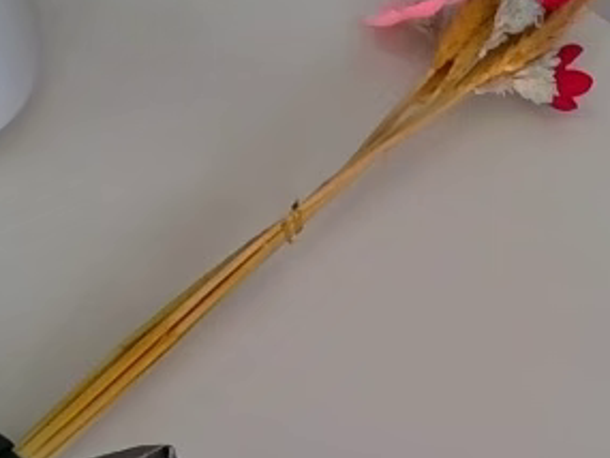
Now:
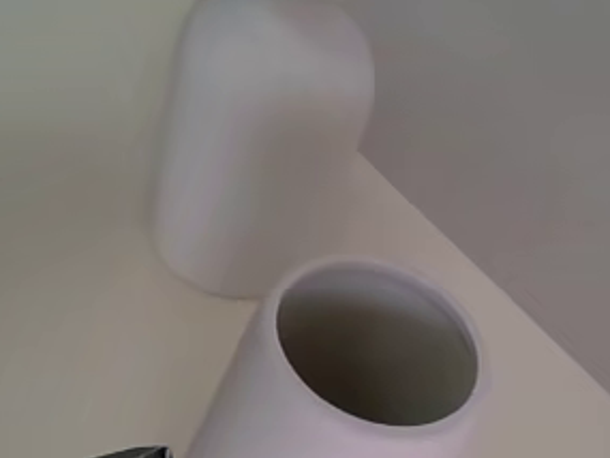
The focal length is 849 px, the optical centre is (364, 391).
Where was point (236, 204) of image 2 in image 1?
out of view
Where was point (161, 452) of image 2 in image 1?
on the gripper
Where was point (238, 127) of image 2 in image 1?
out of view
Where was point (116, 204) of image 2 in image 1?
out of view
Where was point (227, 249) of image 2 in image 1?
out of view
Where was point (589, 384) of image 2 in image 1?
out of view
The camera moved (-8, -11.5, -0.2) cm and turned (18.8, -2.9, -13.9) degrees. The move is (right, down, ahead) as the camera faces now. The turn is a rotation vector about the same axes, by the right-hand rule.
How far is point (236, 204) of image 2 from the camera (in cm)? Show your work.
Same point in image 1: out of view, so can't triangulate
Estimated depth: about 33.8 cm
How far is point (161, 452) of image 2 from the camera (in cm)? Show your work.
Same point in image 1: it moves with the camera, so can't triangulate
Estimated depth: about 10.3 cm
